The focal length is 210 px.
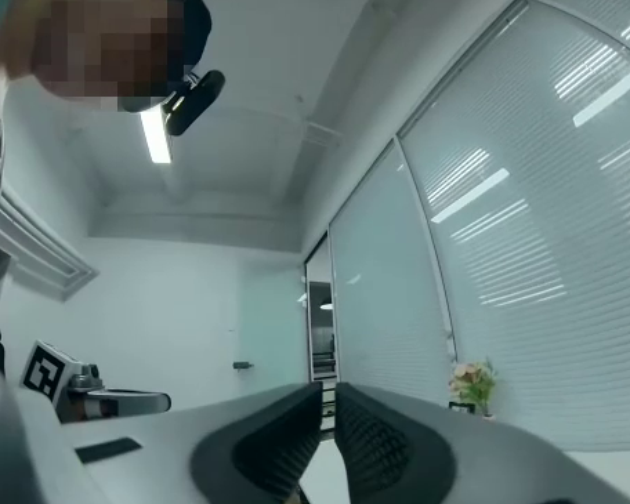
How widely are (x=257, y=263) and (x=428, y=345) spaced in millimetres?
2368

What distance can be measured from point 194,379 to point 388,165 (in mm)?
2783

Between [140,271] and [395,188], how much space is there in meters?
2.97

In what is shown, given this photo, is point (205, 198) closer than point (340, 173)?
No

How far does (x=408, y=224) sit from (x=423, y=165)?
0.33 m

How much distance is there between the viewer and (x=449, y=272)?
2.534ft

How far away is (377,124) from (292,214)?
2.07 metres

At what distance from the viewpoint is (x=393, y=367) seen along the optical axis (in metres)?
0.99

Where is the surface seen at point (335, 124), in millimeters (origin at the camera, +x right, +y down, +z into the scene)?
(220, -1544, 2357)

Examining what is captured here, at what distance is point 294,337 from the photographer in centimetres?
245.2

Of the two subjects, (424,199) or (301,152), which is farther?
(301,152)

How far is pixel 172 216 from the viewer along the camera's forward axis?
8.926 ft

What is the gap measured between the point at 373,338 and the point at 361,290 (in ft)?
1.17

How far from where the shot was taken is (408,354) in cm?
90.7

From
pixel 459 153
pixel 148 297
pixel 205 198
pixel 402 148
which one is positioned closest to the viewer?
pixel 459 153

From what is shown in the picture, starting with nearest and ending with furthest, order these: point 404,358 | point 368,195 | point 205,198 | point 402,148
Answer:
point 404,358
point 402,148
point 368,195
point 205,198

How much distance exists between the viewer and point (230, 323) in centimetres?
230.9

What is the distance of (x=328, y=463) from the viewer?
0.49 meters

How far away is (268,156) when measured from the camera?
8.939ft

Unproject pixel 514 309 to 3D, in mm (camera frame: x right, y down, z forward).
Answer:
(649, 169, 488)

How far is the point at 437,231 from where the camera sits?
0.87m

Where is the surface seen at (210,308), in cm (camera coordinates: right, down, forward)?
(-127.1, 65.6, 232.6)

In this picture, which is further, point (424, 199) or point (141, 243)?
point (141, 243)
